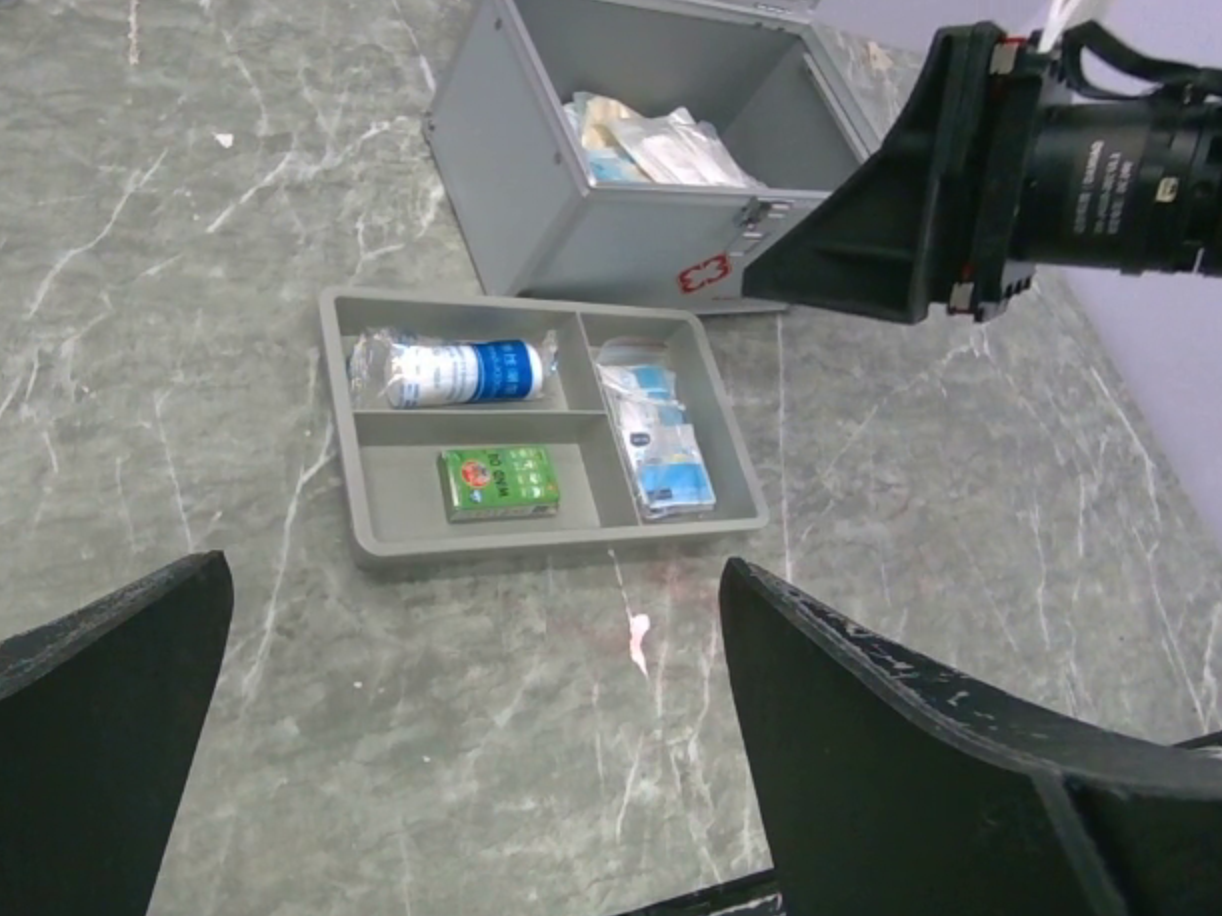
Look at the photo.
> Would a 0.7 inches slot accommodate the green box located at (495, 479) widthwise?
No.
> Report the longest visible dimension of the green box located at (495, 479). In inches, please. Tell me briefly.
The estimate for the length of the green box located at (495, 479) is 2.4 inches.
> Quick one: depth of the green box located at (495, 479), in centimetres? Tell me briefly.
In camera coordinates, the green box located at (495, 479) has a depth of 43.2 centimetres.
